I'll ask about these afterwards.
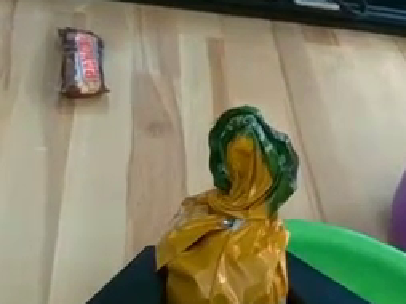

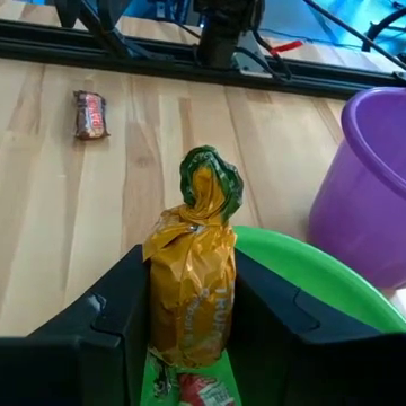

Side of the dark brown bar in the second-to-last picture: left.
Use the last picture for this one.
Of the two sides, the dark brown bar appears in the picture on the left.
